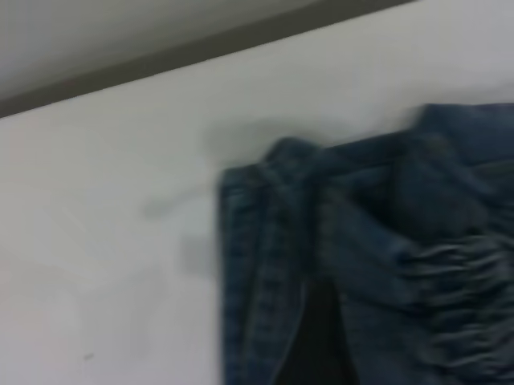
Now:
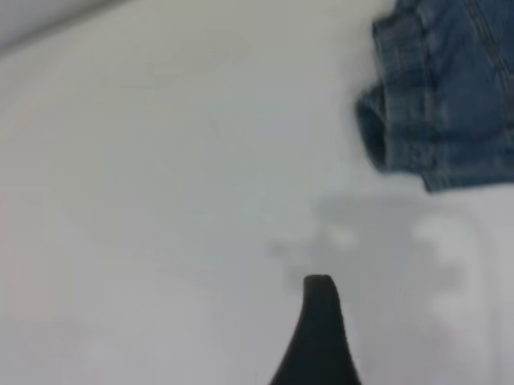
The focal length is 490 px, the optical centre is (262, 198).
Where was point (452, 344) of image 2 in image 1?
out of view
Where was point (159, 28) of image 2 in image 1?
[55, 166]
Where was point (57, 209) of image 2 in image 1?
out of view
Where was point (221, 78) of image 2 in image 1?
[162, 271]
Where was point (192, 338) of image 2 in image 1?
out of view
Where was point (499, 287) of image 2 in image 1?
out of view
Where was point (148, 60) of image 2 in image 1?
[29, 225]
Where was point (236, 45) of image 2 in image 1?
[192, 214]
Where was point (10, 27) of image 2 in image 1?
out of view
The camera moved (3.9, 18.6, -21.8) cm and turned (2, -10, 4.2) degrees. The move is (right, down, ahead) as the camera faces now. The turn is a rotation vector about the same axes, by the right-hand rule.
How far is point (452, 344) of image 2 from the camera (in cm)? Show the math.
Match in image 1: out of view, so can't triangulate
Estimated depth ≈ 44.1 cm
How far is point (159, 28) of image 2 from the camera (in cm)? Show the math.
Match in image 1: (55, 166)
Lens distortion: small
Corrected for the turn = (55, 166) rotated by (-2, 10, -4.2) degrees = (149, 196)
Disparity in y = 196 - 28 = 168 px
Pixels from centre = 196 - 198 = -2 px
Depth = (focal length · move down - pixels from centre · move ahead) / disparity = (490 · 18.6 - (-2) · (-21.8)) / 168 = (9114 - 43.6) / 168 = 9070.4 / 168 = 54.0 cm
